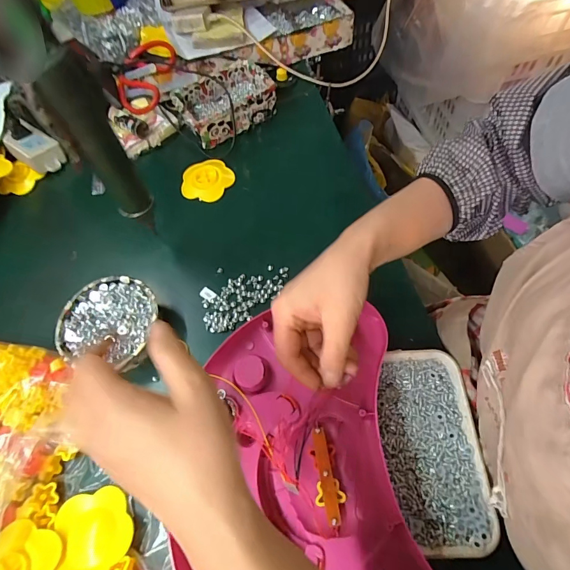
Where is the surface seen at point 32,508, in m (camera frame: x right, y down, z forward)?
(-0.252, 0.223, 0.355)

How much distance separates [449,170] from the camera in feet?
1.08

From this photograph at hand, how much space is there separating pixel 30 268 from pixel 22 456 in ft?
0.91

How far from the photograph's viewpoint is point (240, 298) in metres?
0.45

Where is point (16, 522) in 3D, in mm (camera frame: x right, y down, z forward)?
(-257, 227, 340)

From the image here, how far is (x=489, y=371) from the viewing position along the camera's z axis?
28.0 centimetres

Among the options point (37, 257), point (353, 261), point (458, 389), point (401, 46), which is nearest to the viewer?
point (353, 261)

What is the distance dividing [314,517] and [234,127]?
21.08 inches

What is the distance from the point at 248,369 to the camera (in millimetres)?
361

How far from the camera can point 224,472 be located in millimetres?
182

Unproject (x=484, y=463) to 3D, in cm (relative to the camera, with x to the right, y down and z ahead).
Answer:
(18.5, 16.5, 32.9)

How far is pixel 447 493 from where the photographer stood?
0.32 m

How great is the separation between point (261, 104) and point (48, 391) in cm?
49.7

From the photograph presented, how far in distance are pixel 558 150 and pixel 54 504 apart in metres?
0.55

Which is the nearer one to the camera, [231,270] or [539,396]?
[539,396]

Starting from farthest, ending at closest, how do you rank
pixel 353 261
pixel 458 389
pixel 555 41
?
1. pixel 555 41
2. pixel 458 389
3. pixel 353 261

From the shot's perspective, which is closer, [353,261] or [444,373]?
[353,261]

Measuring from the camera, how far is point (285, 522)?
327mm

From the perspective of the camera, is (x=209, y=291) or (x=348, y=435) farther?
(x=209, y=291)

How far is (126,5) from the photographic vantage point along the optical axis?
0.62 metres

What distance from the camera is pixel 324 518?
1.032ft

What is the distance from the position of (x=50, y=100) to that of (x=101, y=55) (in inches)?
18.25

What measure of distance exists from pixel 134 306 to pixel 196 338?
0.08 m
